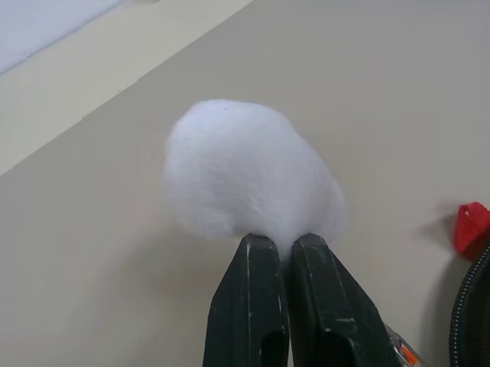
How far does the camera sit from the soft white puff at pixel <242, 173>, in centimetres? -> 8.9 cm
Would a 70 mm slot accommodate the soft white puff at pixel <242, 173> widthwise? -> yes
